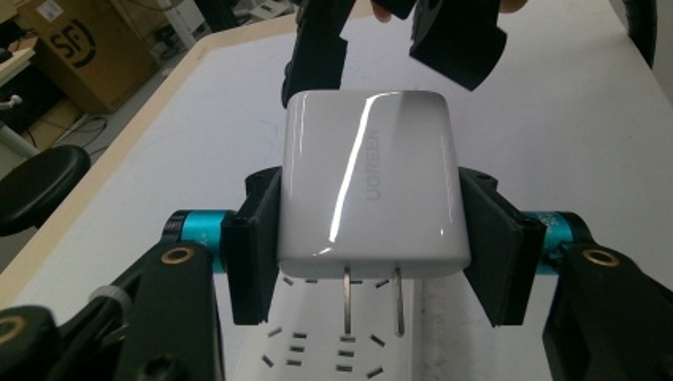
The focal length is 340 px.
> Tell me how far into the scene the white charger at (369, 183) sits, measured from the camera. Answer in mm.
92
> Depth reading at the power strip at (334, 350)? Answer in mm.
160
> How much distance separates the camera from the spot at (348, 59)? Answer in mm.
398
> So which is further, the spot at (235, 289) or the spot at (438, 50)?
spot at (438, 50)
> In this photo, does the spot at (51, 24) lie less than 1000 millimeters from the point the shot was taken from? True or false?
false
